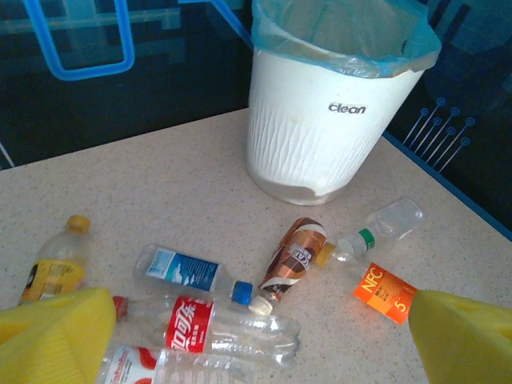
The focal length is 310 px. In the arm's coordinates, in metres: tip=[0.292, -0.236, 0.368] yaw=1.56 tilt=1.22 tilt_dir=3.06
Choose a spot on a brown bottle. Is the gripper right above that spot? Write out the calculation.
Brown bottle: at (294, 256)
Where the gripper would land: below the image
Error right in the image ≈ 0.103 m
Error up in the image ≈ 0.200 m
Image right, in the arm's axes = (cos(yaw), sin(yaw)) = (cos(1.56), sin(1.56)) = (0.011, 1.000)
Image up, in the arm's axes = (-sin(yaw), cos(yaw)) = (-1.000, 0.011)
Move = error right · image right + error up · image up = 0.103 · (0.011, 1.000) + 0.200 · (-1.000, 0.011) = (-0.199, 0.105) m
New position = tip + move = (0.292, -0.236) + (-0.199, 0.105) = (0.093, -0.131) m
Distance to move = √((-0.199)² + 0.105²) = 0.225 m
Lined up (within 0.02 m)? 0.225 ≥ 0.02, so no
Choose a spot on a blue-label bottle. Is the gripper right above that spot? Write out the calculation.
Blue-label bottle: at (181, 269)
Where the gripper would land: below the image
Error right in the image ≈ -0.055 m
Error up in the image ≈ 0.166 m
Image right, in the arm's axes = (cos(yaw), sin(yaw)) = (cos(1.56), sin(1.56)) = (0.011, 1.000)
Image up, in the arm's axes = (-sin(yaw), cos(yaw)) = (-1.000, 0.011)
Move = error right · image right + error up · image up = -0.055 · (0.011, 1.000) + 0.166 · (-1.000, 0.011) = (-0.167, -0.053) m
New position = tip + move = (0.292, -0.236) + (-0.167, -0.053) = (0.125, -0.289) m
Distance to move = √((-0.167)² + (-0.053)²) = 0.175 m
Lined up (within 0.02 m)? 0.175 ≥ 0.02, so no
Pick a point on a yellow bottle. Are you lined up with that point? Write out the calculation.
Yellow bottle: at (52, 268)
Where the gripper would land: below the image
Error right in the image ≈ -0.211 m
Error up in the image ≈ 0.150 m
Image right, in the arm's axes = (cos(yaw), sin(yaw)) = (cos(1.56), sin(1.56)) = (0.011, 1.000)
Image up, in the arm's axes = (-sin(yaw), cos(yaw)) = (-1.000, 0.011)
Move = error right · image right + error up · image up = -0.211 · (0.011, 1.000) + 0.150 · (-1.000, 0.011) = (-0.152, -0.209) m
New position = tip + move = (0.292, -0.236) + (-0.152, -0.209) = (0.140, -0.445) m
Distance to move = √((-0.152)² + (-0.209)²) = 0.258 m
Lined up (within 0.02 m)? 0.258 ≥ 0.02, so no
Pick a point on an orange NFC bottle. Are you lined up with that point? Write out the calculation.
Orange NFC bottle: at (385, 294)
Where the gripper would land: below the image
Error right in the image ≈ 0.230 m
Error up in the image ≈ 0.153 m
Image right, in the arm's axes = (cos(yaw), sin(yaw)) = (cos(1.56), sin(1.56)) = (0.011, 1.000)
Image up, in the arm's axes = (-sin(yaw), cos(yaw)) = (-1.000, 0.011)
Move = error right · image right + error up · image up = 0.230 · (0.011, 1.000) + 0.153 · (-1.000, 0.011) = (-0.150, 0.232) m
New position = tip + move = (0.292, -0.236) + (-0.150, 0.232) = (0.142, -0.004) m
Distance to move = √((-0.150)² + 0.232²) = 0.276 m
Lined up (within 0.02 m)? 0.276 ≥ 0.02, so no
